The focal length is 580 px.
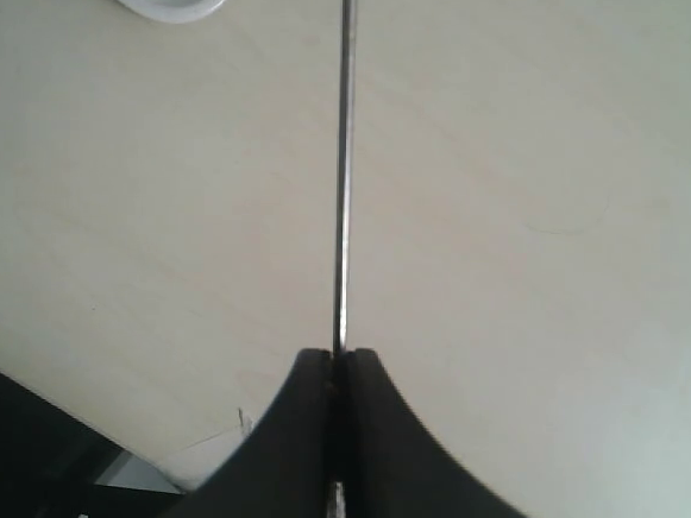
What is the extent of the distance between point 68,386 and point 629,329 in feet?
0.890

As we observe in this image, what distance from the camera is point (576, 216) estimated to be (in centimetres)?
29.5

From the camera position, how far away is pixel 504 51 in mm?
288

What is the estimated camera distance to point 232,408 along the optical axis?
0.280m

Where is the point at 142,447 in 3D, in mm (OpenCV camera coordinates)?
(-94, 87, 276)

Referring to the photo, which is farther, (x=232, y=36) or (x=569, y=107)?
(x=569, y=107)

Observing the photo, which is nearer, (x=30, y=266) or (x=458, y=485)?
(x=458, y=485)

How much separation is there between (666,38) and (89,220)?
0.297 metres

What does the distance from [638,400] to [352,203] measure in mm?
174

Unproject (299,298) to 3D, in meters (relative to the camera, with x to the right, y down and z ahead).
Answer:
(-0.022, 0.019, 0.281)

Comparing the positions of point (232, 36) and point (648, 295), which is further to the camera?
point (648, 295)

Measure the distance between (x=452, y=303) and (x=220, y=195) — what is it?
124 millimetres

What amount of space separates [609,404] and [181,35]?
27.5cm

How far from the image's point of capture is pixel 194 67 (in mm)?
271

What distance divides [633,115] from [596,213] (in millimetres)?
53

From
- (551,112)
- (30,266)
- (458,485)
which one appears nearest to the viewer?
(458,485)

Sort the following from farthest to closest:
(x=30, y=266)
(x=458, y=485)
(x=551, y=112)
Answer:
(x=551, y=112) > (x=30, y=266) > (x=458, y=485)

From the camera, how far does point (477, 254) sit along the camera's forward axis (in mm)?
290

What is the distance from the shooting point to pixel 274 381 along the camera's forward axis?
0.923 ft

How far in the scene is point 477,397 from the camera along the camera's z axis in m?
0.293

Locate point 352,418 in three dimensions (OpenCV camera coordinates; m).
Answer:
(0.001, 0.025, 0.094)

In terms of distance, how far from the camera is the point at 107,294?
27.1cm

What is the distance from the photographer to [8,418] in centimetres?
27.4
